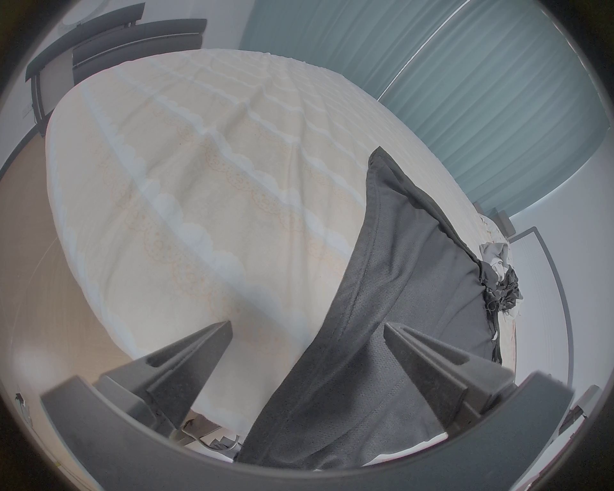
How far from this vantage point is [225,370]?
7.2 centimetres

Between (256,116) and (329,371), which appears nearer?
(329,371)

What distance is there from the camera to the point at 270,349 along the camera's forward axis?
86mm

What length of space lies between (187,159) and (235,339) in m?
0.14

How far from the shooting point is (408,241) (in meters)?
0.17

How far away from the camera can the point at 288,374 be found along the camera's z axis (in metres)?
0.08

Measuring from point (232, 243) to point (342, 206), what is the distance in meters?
0.11

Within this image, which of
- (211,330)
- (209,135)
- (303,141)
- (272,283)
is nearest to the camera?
(211,330)

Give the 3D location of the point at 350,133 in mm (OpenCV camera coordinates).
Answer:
(79, -203, 261)

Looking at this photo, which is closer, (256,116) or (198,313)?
(198,313)

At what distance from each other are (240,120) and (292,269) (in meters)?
0.17

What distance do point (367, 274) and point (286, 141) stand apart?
164mm

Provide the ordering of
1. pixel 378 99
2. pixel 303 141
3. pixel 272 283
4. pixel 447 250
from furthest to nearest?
pixel 378 99, pixel 447 250, pixel 303 141, pixel 272 283

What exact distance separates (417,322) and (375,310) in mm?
62

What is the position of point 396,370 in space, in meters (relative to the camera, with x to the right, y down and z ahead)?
(0.069, 0.097, 0.099)

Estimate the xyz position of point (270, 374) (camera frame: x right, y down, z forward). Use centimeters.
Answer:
(-2.1, 7.5, 8.0)

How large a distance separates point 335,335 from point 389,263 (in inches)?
3.19

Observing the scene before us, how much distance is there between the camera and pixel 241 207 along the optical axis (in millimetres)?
115

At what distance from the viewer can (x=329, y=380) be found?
8.4 cm

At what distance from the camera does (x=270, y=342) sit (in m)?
0.09

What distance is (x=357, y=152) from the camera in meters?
0.23

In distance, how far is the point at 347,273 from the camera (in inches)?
4.99
